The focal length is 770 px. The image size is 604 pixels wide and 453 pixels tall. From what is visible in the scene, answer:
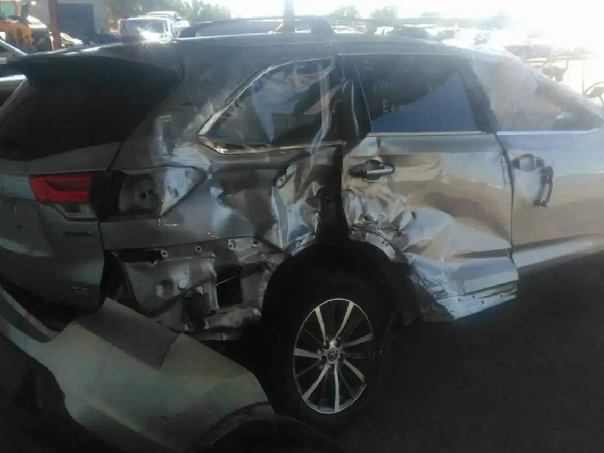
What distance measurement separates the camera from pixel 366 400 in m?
3.86

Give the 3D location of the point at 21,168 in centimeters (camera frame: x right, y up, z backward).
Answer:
(-118, 25, -331)

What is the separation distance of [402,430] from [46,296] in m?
1.81

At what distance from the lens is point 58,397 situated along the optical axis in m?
2.98

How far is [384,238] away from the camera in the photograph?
12.5 feet

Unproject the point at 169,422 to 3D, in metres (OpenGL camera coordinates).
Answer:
(-0.52, -0.77, -3.05)

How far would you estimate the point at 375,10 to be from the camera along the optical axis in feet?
107

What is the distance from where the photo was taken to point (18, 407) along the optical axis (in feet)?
10.3

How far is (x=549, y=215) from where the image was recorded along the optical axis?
4.66 m

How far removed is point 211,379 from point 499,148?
2.17 metres

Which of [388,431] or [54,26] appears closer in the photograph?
[388,431]

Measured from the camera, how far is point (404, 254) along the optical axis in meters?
3.90

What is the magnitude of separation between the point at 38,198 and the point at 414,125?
6.35 feet

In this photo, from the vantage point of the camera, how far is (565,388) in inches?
164

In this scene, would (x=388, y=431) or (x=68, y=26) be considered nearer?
(x=388, y=431)

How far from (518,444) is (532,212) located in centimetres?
148

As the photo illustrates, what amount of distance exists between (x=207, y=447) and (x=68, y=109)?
1562 millimetres

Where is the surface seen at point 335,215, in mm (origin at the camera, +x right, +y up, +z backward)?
(159, 51, -3644)

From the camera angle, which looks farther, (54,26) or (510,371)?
(54,26)

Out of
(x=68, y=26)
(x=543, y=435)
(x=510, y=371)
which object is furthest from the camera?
(x=68, y=26)

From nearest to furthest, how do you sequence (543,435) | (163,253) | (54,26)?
(163,253) → (543,435) → (54,26)

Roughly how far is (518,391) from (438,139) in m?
1.44

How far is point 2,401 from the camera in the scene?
3229mm
